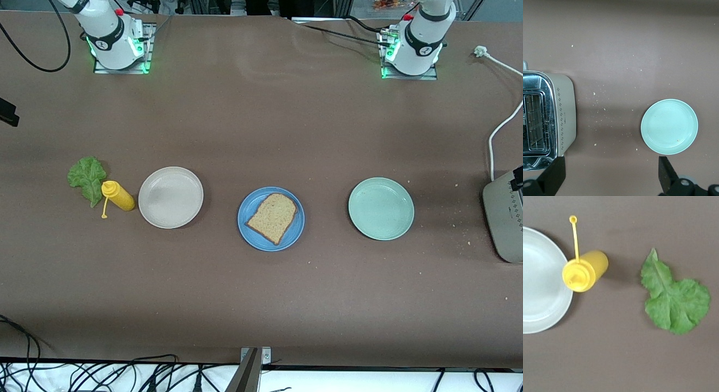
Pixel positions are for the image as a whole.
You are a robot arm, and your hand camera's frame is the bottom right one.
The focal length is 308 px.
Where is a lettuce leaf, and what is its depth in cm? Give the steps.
Location: (674, 299)
Opposite edges: (640, 276), (700, 320)
Size in the image = sqrt((700 - 640)^2 + (320 - 276)^2) = 74 px
Physical size: about 14.2 cm
Depth = focal length * physical size / size in the image = 308 * 14.2 / 74 = 59.1 cm
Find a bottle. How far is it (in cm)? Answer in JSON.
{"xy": [583, 270], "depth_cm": 41.4}
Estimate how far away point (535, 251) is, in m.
0.55
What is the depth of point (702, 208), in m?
0.54
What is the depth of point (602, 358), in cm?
62.0
